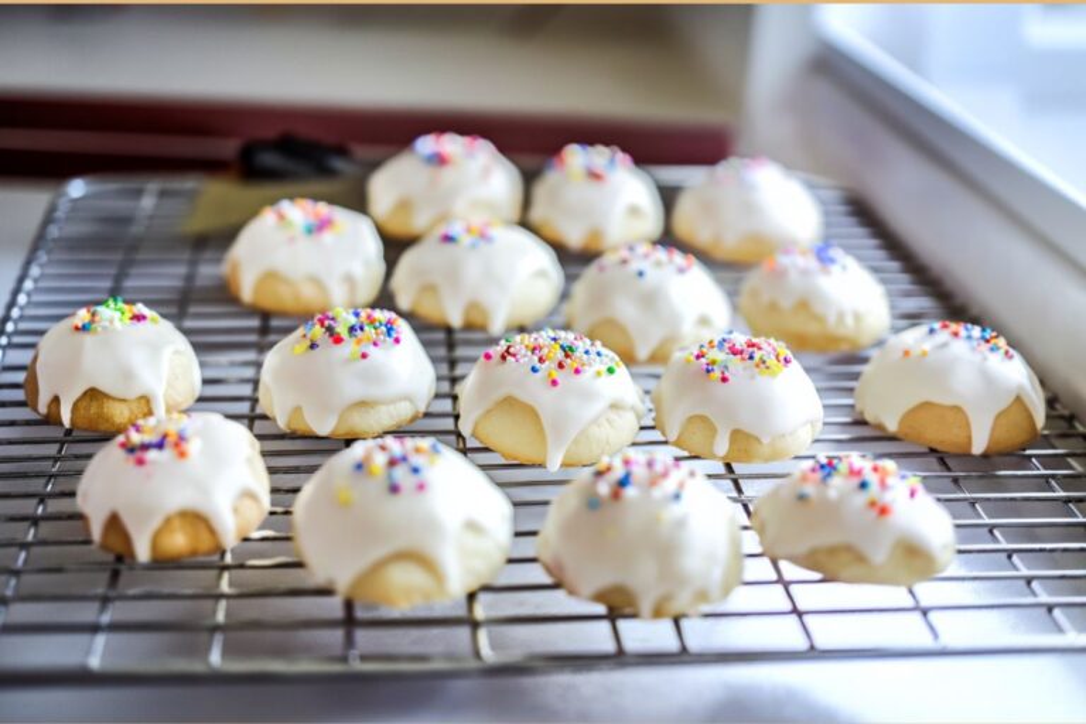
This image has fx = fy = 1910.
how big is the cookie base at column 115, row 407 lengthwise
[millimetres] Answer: Approximately 43 mm
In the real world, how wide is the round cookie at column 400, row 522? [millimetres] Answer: Approximately 48 mm
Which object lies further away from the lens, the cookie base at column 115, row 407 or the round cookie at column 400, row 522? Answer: The cookie base
